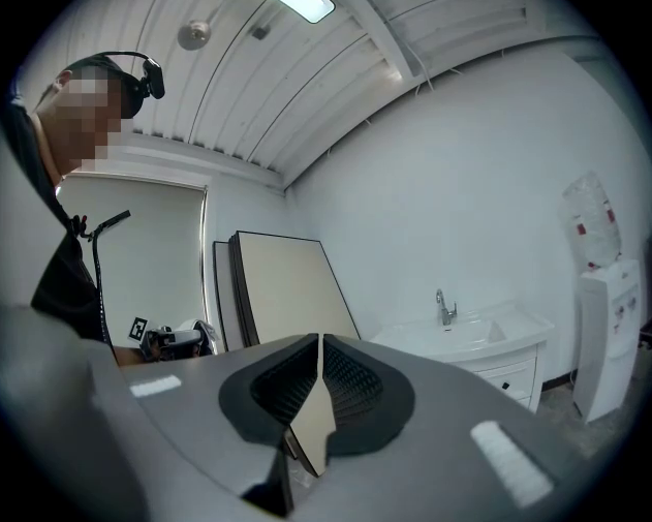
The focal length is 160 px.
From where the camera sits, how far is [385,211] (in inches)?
50.42

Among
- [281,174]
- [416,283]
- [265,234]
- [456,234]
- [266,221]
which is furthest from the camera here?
[281,174]

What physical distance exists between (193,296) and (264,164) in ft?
5.85

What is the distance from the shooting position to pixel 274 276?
1.13 meters

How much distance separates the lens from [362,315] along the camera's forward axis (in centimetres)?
140.7

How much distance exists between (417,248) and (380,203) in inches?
20.27

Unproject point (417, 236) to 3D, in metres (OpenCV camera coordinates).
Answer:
(0.714, -0.191, 1.111)

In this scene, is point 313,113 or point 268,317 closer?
point 268,317

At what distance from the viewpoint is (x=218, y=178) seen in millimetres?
1455

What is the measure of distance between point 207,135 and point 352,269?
2.10 metres

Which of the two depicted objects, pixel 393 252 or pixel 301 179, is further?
pixel 301 179

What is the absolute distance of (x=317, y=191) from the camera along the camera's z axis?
5.924 ft

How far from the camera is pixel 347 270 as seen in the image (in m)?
1.52

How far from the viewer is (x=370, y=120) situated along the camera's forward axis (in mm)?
1331

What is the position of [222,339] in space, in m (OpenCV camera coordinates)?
(-0.802, 0.617, 1.014)

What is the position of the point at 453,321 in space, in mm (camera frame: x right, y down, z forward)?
(903, 434, 900)

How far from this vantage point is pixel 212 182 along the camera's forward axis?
139.5cm

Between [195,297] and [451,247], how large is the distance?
2.15 m

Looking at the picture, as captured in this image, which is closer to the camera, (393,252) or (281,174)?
(393,252)

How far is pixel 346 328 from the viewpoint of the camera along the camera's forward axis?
1357 mm

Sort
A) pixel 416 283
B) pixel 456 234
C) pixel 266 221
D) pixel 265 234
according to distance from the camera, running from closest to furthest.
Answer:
pixel 456 234, pixel 416 283, pixel 265 234, pixel 266 221

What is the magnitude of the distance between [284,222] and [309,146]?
1.02 m

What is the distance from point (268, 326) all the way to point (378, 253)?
1034mm
